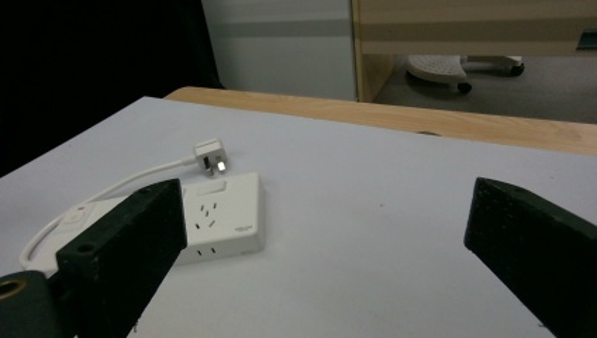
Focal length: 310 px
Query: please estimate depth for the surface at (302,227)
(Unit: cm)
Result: 28.7
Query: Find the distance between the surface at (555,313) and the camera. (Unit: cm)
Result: 6.9
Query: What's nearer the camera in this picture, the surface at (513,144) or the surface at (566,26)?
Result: surface at (513,144)
